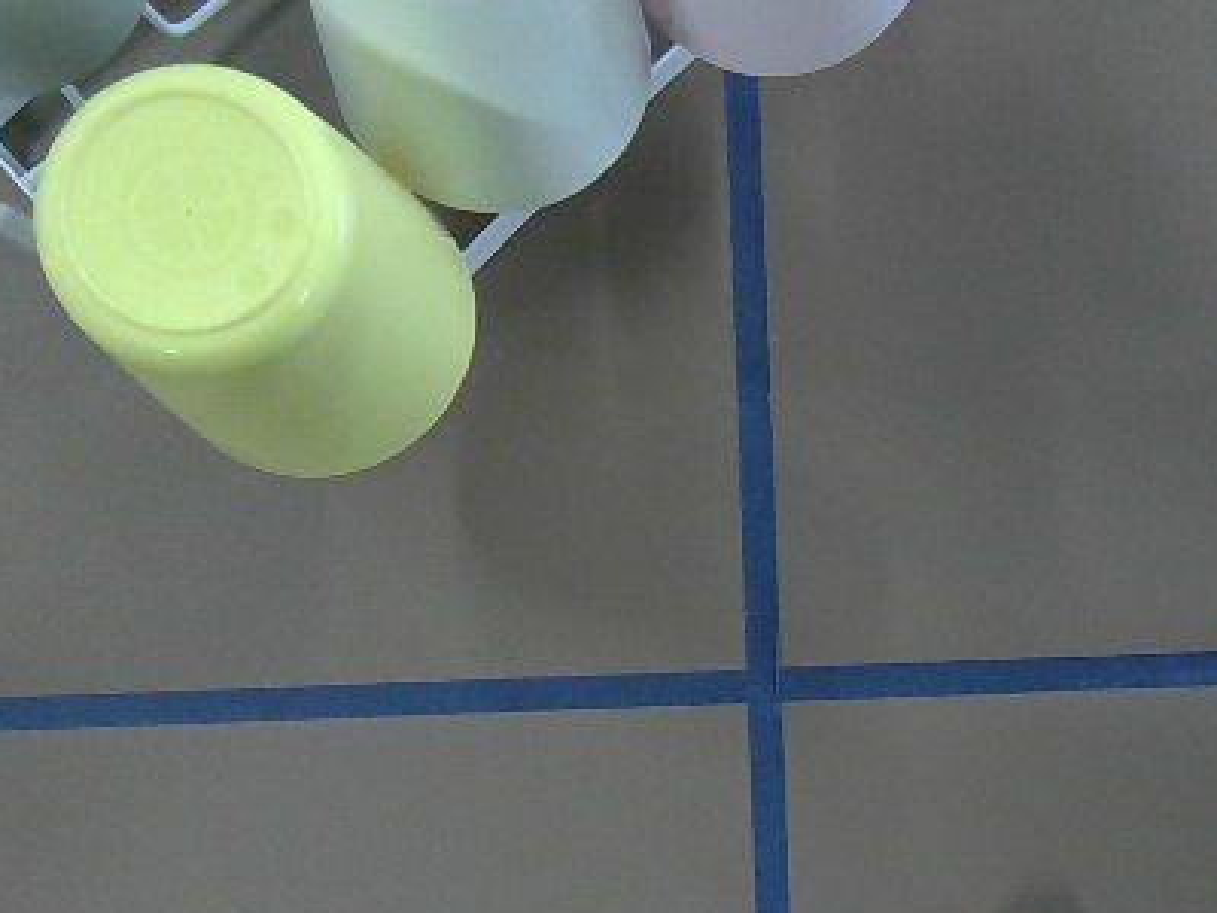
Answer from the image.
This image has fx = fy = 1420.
the cup located at 238,257 width: 60 millimetres
estimated depth of the cup located at 238,257: 254 millimetres
the cup located at 238,257 tip-to-tip length: 94 millimetres
